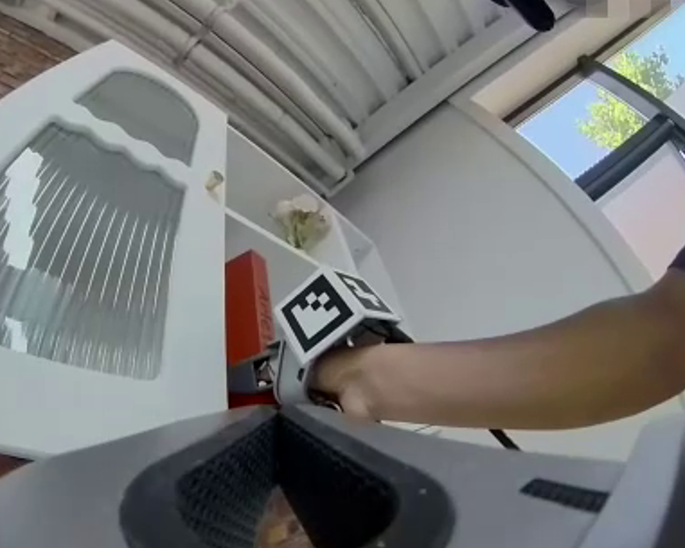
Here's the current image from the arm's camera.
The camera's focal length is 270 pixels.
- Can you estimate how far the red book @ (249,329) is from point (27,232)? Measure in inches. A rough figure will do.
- 10 in
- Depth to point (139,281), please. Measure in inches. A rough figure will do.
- 8 in
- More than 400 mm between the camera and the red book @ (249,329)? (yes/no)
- no
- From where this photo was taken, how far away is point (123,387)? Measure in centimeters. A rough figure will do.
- 14 cm
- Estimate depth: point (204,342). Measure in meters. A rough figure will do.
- 0.22 m
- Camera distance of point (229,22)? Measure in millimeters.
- 788 mm
